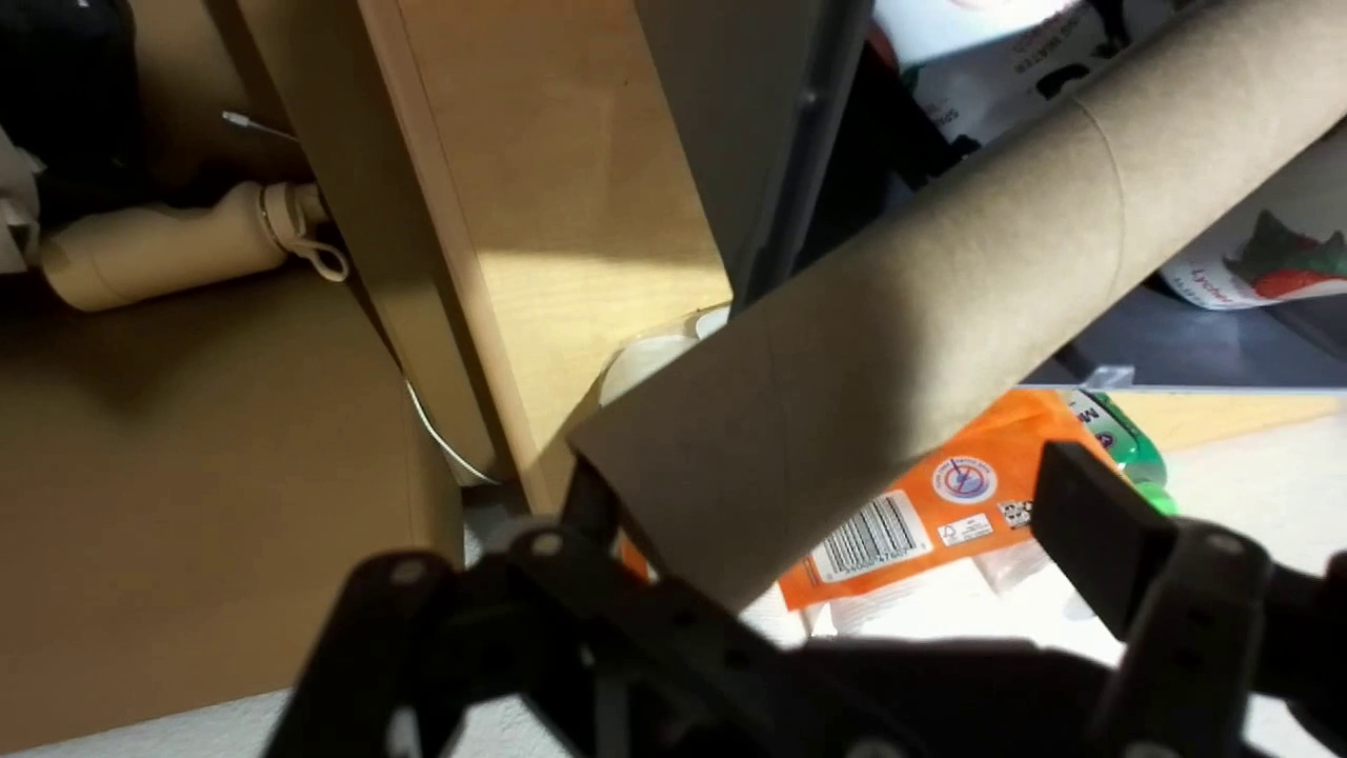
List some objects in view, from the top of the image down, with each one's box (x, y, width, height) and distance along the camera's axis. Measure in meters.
brown cardboard tube: [571, 0, 776, 607], 0.139 m
beige water bottle: [40, 182, 309, 130], 0.756 m
orange plastic package: [779, 390, 330, 221], 0.445 m

